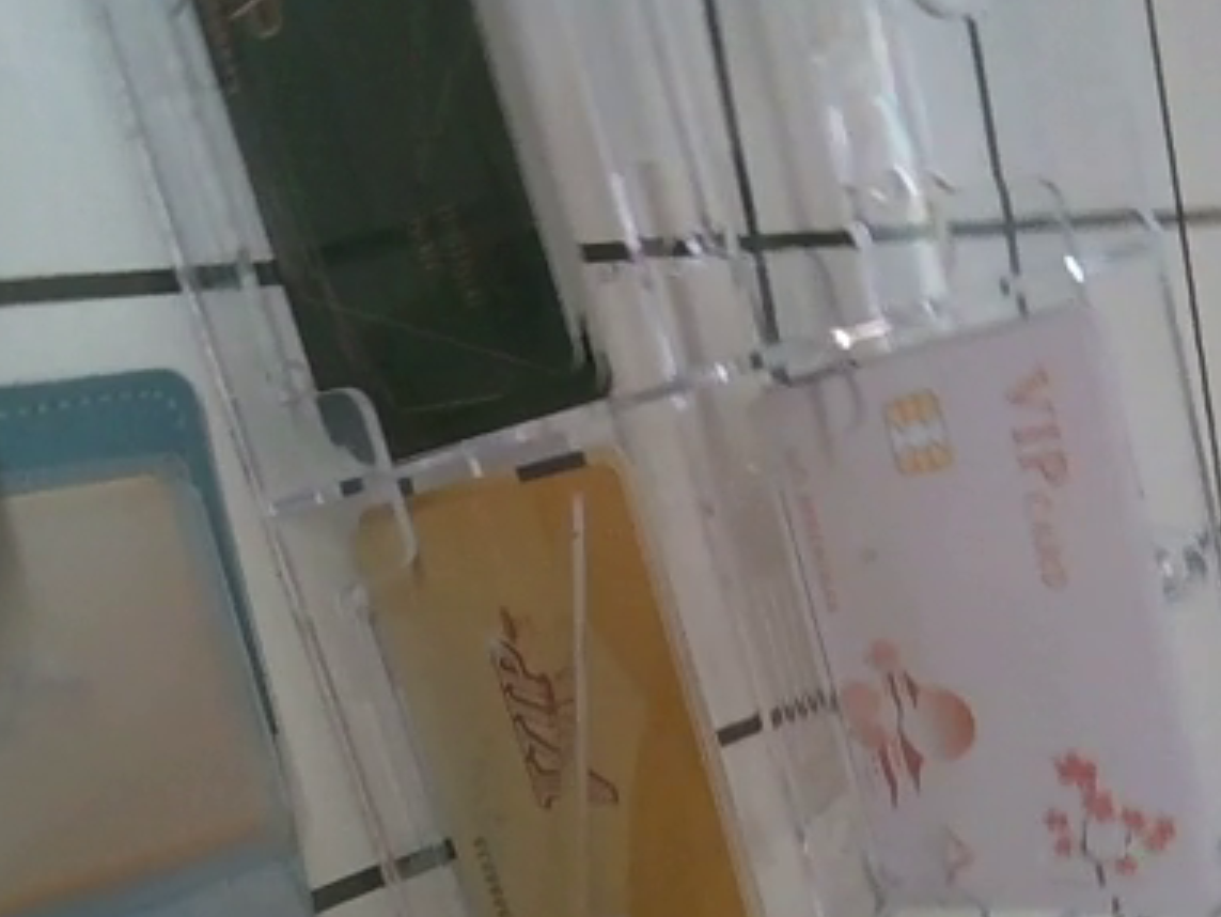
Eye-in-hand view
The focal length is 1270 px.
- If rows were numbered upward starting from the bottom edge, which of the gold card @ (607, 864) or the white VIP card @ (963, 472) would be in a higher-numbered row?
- the white VIP card
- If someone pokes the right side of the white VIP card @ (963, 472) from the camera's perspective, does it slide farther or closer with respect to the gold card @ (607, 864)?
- closer
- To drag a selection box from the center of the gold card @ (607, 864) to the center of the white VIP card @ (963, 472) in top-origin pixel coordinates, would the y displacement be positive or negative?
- negative
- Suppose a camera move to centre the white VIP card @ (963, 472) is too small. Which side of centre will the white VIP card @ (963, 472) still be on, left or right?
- right
